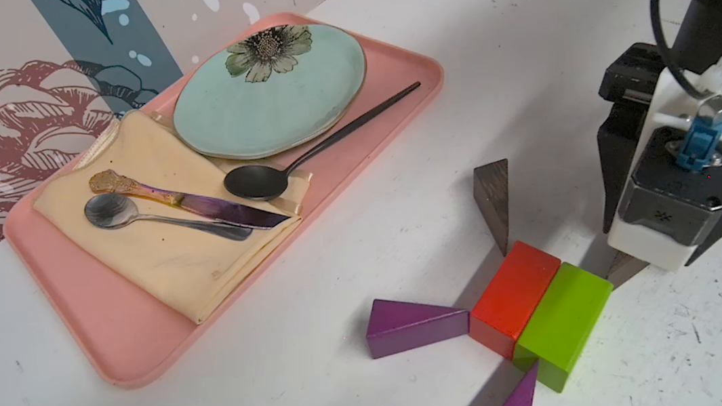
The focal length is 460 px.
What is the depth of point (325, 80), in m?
0.462
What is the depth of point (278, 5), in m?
0.586
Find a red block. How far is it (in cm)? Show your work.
Pixel: (499, 318)
Edges: (486, 345), (536, 249)
Size in pixels = √((536 − 486)² + (345 − 249)²) = 108 px
True size ≈ 6.4 cm
Distance = focal length × true size ÷ size in pixels = 460 × 6.4 ÷ 108 = 27.3 cm
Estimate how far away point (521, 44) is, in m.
0.454
